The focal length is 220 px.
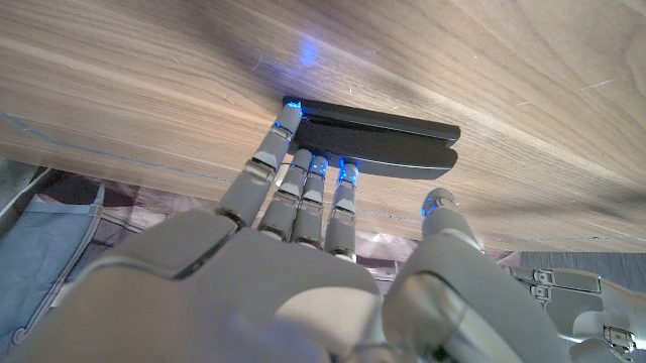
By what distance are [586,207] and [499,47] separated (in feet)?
0.683

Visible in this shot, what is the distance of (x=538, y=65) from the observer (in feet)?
0.310

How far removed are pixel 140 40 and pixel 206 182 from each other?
19.8cm

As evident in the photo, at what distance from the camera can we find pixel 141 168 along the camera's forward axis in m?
0.286

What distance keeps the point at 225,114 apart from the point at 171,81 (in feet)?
0.112

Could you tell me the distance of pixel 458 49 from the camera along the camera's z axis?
94 mm

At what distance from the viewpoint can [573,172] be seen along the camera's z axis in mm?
158

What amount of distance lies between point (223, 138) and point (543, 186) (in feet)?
0.861

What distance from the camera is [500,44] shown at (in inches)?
3.52

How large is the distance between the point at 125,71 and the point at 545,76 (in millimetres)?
221

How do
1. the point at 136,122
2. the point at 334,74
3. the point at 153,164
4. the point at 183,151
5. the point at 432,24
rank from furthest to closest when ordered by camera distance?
1. the point at 153,164
2. the point at 183,151
3. the point at 136,122
4. the point at 334,74
5. the point at 432,24

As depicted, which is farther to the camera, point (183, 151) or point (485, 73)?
point (183, 151)

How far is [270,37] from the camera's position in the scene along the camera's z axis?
0.334 feet

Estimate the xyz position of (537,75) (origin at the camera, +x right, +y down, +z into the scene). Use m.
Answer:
(0.093, -0.047, 0.099)

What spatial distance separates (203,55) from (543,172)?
0.234 meters

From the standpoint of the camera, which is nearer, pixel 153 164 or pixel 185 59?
pixel 185 59

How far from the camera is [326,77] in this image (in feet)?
0.382

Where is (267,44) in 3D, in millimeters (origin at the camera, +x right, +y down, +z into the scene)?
(-28, -62, 105)

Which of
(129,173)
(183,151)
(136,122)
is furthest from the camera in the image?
(129,173)

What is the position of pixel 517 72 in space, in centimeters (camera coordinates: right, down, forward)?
(8.4, -4.8, 9.9)

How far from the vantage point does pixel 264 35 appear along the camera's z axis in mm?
101

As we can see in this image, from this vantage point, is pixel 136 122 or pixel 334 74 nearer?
pixel 334 74

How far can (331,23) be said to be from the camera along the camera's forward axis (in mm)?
92
